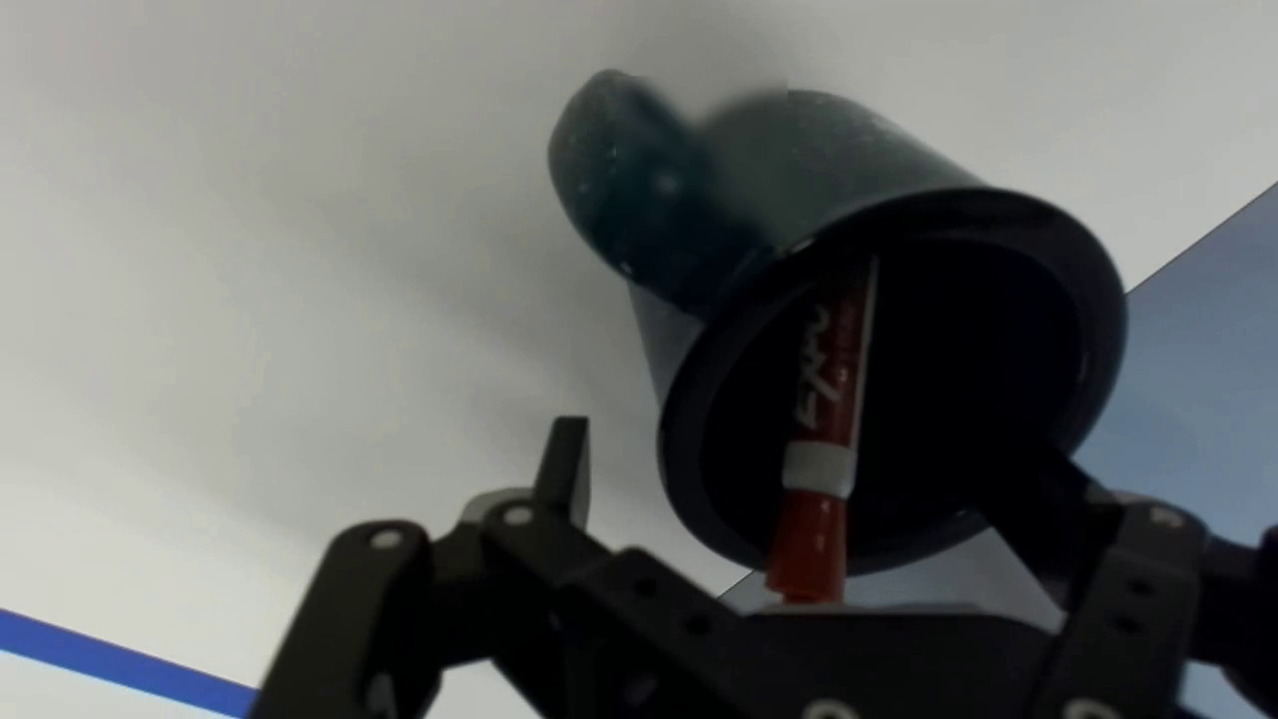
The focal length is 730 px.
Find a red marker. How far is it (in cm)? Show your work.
Position in the image: (819, 465)
Edge pixels: (792, 426), (859, 433)
Span in the image = sqrt((859 - 792)^2 + (433 - 426)^2) = 67 px
Physical span ≈ 1.6 cm
Distance from the camera = focal length * physical span / span in the image = 730 * 1.6 / 67 = 17.4 cm
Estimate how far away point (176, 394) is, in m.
0.234
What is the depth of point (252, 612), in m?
0.296
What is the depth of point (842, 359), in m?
0.183
